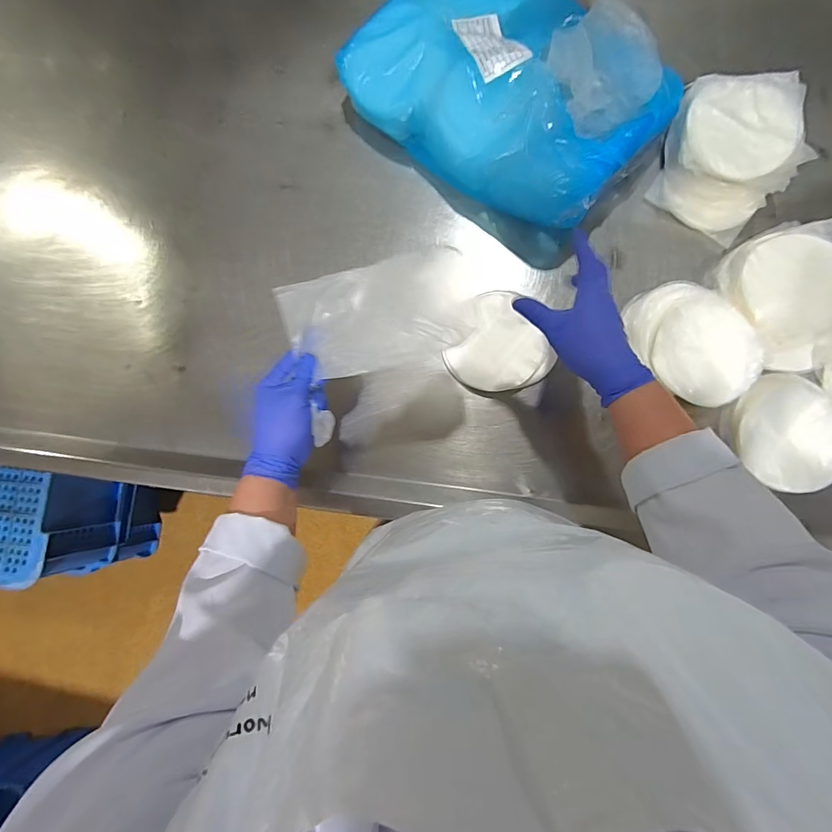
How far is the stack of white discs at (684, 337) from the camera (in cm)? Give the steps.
Edges: (642, 293), (742, 395)
Physical size ≈ 17.5 cm
Apparent size = √((742 − 642)² + (395 − 293)²) = 143 px
Focal length ≈ 440 px
Depth = focal length × physical size ÷ apparent size = 440 × 17.5 ÷ 143 = 53.8 cm
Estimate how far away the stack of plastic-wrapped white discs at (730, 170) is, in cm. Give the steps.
Edges: (726, 75), (726, 247)
Physical size ≈ 21.4 cm
Apparent size = 247 − 75 = 172 px
Depth = focal length × physical size ÷ apparent size = 440 × 21.4 ÷ 172 = 54.7 cm
